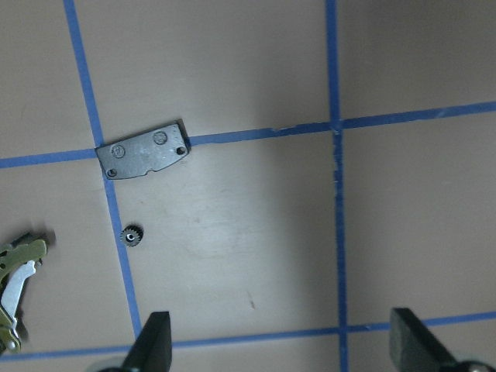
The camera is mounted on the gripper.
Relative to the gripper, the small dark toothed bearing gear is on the left.
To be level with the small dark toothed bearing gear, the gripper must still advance 9.0 in.
